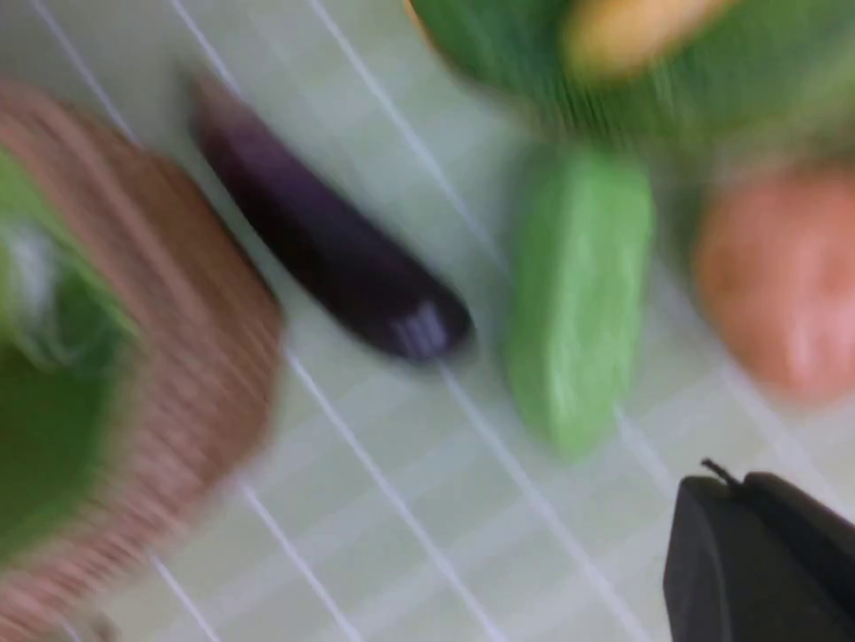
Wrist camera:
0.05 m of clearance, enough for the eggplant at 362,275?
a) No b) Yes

b

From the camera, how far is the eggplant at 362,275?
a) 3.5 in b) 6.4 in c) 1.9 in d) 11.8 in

d

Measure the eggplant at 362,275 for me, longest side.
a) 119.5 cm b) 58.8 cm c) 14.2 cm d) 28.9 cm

c

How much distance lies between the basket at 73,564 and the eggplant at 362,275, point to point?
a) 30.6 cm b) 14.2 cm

b

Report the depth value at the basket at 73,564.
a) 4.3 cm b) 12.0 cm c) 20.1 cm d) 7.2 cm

c

